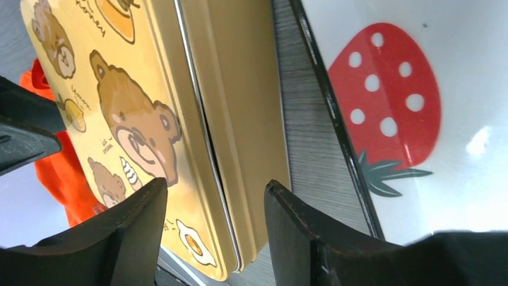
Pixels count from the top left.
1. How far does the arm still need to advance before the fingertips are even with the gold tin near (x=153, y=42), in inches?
Approx. 1.1 in.
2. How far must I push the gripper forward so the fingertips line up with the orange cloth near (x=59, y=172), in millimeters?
179 mm.
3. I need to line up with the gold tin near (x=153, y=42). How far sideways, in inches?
It comes to 0.9 in left.
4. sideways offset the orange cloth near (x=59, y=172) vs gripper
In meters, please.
That's 0.233 m left.
